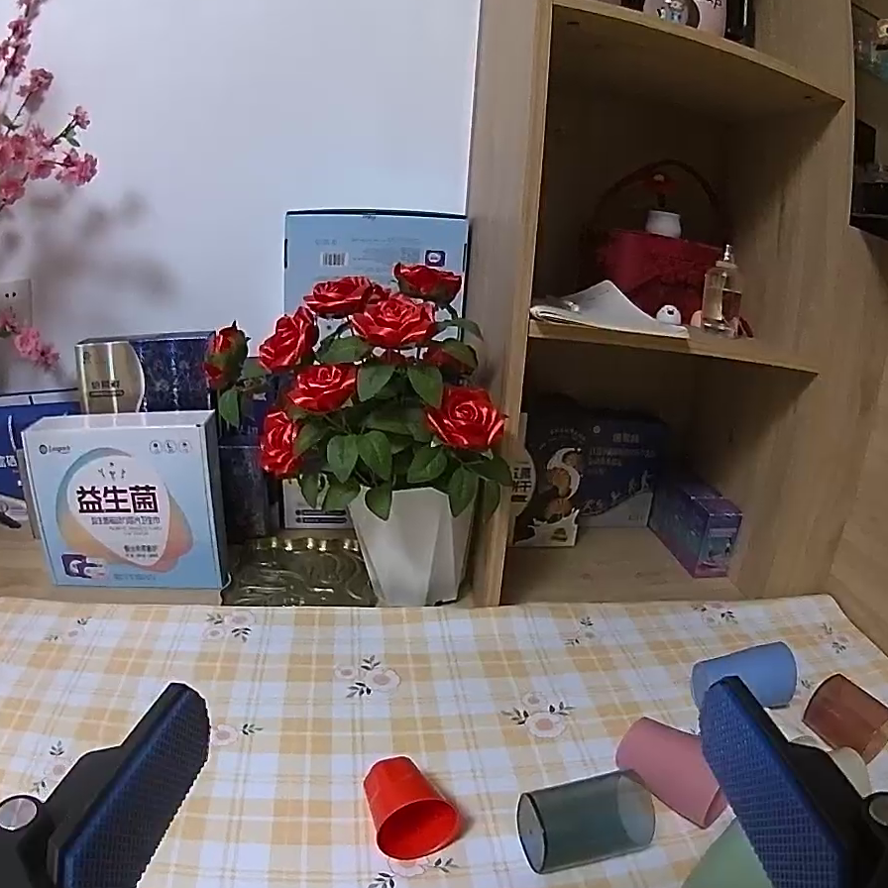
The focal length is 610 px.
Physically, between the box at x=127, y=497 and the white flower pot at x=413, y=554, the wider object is the box.
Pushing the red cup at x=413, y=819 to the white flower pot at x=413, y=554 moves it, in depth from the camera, farther
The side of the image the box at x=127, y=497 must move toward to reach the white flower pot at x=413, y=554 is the right.
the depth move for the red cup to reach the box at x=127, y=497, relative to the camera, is farther
